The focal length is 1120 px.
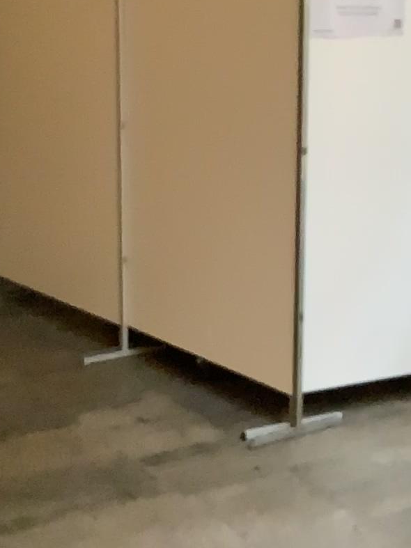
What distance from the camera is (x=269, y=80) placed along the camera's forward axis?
3.97 m

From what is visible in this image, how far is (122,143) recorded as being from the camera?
15.9ft

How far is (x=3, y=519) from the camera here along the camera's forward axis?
3.41m

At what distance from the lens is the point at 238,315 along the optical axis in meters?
4.30

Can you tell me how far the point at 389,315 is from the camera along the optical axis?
4282 mm

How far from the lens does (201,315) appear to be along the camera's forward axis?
453cm

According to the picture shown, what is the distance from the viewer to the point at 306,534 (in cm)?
332

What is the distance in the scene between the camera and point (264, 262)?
413 cm
